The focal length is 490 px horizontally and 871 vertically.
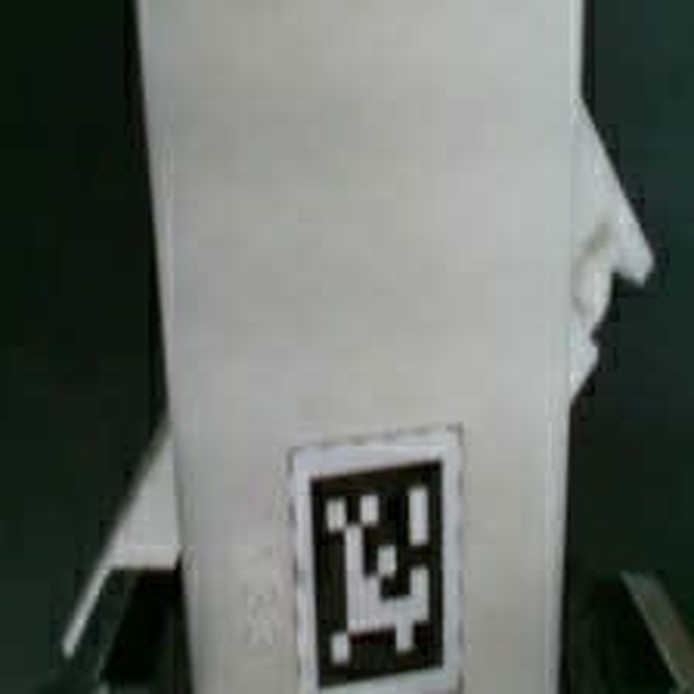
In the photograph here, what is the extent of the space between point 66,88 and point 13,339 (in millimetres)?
70

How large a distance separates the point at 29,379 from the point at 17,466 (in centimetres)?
2.6

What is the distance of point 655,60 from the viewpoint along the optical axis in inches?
8.91

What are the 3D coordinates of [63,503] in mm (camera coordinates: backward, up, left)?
(-237, -44, 139)

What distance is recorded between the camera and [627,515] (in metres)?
0.256

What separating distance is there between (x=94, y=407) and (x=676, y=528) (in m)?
0.297

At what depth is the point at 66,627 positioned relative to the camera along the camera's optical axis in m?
0.245

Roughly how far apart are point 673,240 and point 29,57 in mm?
301

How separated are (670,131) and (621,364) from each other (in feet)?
0.215

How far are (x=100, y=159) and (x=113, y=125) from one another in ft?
0.034

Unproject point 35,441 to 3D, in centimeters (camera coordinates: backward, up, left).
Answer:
(-23.3, -2.7, 15.0)

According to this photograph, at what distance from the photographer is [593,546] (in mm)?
257

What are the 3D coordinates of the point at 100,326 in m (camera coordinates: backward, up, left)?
(-0.228, 0.004, 0.116)

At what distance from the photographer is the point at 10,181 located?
0.219 meters

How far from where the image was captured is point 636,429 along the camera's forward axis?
251 mm

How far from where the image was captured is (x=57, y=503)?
0.777 feet

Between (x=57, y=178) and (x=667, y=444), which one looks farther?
(x=667, y=444)

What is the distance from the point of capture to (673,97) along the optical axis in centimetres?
22.9

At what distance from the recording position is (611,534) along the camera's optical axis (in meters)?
0.257
